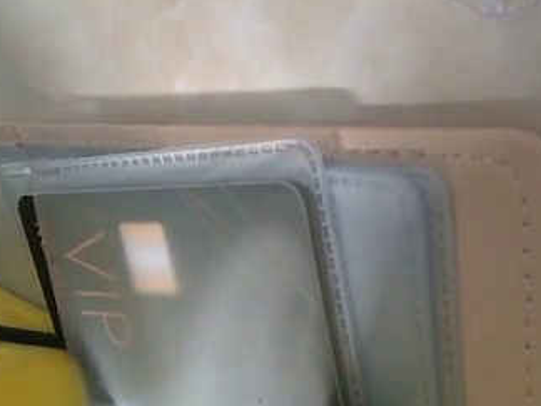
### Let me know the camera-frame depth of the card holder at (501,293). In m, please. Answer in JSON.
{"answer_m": 0.073}

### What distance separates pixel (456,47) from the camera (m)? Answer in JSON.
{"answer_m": 0.070}

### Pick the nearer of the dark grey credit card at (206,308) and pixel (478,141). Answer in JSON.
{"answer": "pixel (478,141)"}

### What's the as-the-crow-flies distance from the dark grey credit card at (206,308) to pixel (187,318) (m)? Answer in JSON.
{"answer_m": 0.004}

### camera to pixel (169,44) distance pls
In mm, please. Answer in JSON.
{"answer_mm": 99}

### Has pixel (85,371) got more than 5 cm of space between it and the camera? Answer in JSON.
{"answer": true}

